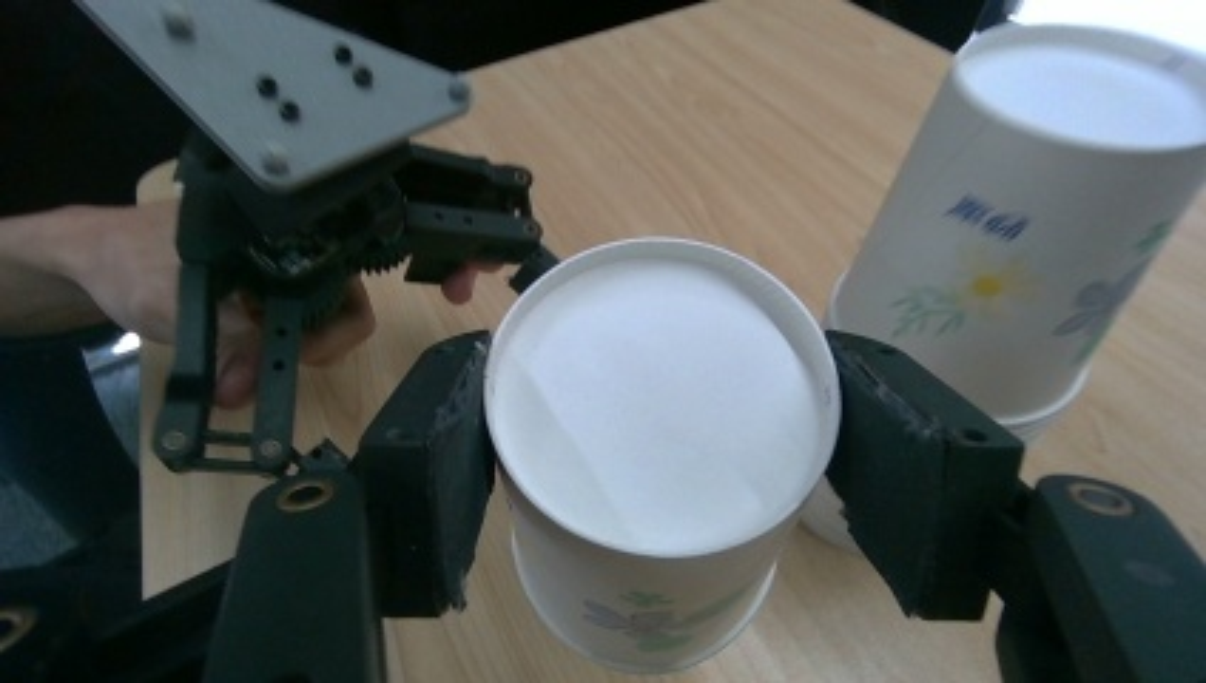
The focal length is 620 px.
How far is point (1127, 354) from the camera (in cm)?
29.4
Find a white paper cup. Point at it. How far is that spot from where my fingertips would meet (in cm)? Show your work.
Where the fingertips would meet: at (650, 377), depth ≈ 11.2 cm
White paper cup: at (664, 405), depth ≈ 8.9 cm
Ahead = object depth - fingertip depth = 8.9 - 11.2 = -2.3 cm
Right of the fingertips ≈ 0.0 cm
Down from the fingertips ≈ 0.3 cm
Straight-line distance = sqrt(ahead^2 + right^2 + down^2) = sqrt((-2.3)^2 + 0.0^2 + 0.3^2) = 2.3 cm
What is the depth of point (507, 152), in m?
0.439
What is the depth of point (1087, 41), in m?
0.143
